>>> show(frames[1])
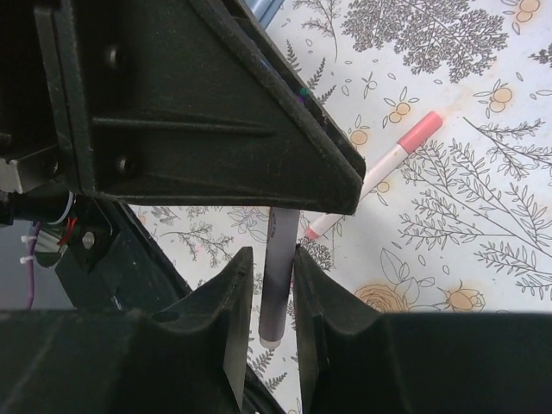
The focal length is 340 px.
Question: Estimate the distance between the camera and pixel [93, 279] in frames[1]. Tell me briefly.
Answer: Roughly 38.5 cm from the viewpoint.

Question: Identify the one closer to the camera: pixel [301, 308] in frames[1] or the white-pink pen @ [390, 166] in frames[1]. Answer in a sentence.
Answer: That would be pixel [301, 308] in frames[1].

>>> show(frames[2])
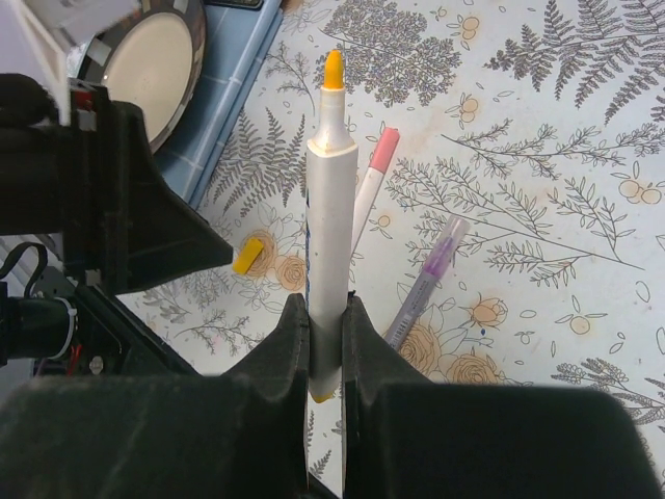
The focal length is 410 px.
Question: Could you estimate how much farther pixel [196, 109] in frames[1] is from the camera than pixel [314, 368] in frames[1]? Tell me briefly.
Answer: Roughly 2.6 cm farther from the camera.

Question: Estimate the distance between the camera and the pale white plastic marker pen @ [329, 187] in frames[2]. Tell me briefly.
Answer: Roughly 9.7 cm.

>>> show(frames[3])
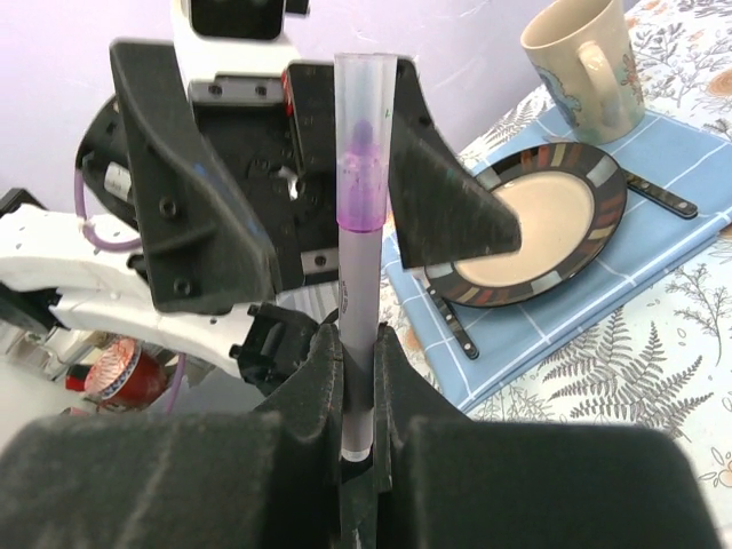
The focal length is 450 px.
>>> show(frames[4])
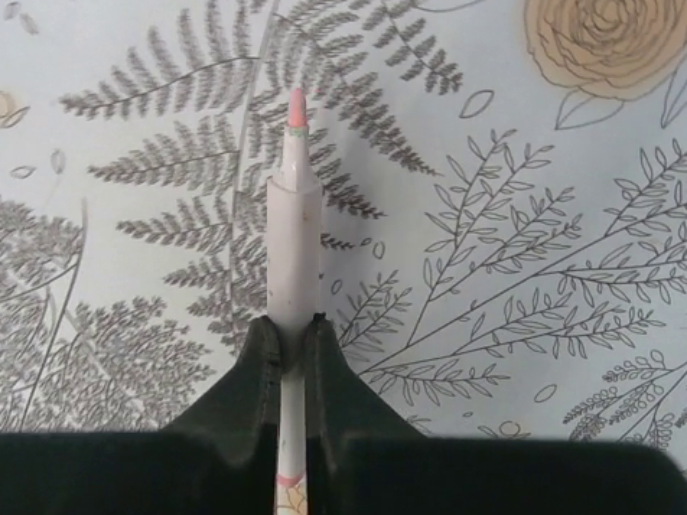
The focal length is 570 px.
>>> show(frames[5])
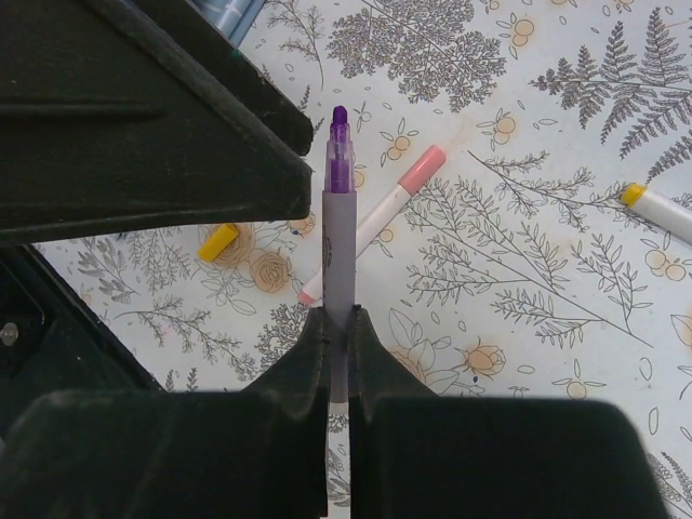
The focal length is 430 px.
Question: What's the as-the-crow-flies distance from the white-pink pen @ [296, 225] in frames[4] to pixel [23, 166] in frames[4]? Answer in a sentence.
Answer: It comes to 9.1 cm.

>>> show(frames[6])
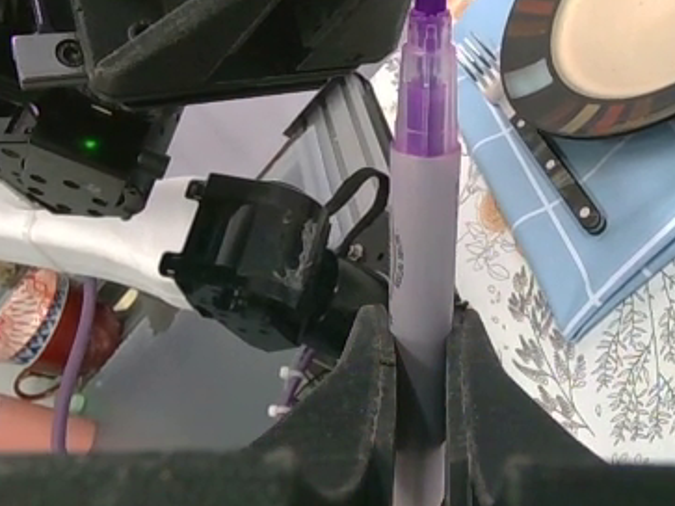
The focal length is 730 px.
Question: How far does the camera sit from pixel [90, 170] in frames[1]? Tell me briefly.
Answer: 9.2 cm or so.

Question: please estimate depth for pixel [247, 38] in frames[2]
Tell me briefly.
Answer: About 36.3 cm from the camera.

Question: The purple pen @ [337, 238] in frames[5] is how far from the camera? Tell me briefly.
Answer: Close to 13.5 cm.

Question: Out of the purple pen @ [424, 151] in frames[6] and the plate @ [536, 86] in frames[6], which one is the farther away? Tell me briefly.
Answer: The plate.

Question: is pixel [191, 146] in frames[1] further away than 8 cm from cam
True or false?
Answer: True

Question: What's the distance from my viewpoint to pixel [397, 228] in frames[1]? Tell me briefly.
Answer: About 23.6 cm from the camera.

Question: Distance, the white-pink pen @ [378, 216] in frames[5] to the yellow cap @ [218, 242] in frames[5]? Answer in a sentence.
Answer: It comes to 11.2 cm.

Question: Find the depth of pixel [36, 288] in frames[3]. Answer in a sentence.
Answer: Its depth is about 40.6 cm.

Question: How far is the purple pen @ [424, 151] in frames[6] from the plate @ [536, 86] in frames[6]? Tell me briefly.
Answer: Looks like 35.7 cm.

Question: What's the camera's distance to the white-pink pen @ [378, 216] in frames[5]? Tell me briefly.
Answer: Close to 25.6 cm.

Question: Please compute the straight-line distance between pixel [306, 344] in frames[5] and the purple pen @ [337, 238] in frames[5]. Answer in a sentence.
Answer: They're about 4.0 cm apart.

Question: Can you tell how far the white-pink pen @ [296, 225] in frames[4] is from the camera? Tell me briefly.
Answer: Looks like 12.6 cm.

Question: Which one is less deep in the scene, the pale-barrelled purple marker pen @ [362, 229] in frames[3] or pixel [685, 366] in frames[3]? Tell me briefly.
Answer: The pale-barrelled purple marker pen @ [362, 229] in frames[3].

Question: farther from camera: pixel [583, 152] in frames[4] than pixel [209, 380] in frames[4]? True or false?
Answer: False

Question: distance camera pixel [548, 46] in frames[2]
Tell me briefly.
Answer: Looks like 24.7 cm.

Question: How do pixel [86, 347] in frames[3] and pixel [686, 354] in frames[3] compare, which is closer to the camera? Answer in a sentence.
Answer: Pixel [686, 354] in frames[3] is in front.

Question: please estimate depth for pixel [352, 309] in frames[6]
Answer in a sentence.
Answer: It's about 44.7 cm away.

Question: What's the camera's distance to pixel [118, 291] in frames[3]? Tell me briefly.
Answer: Maybe 40.1 cm.

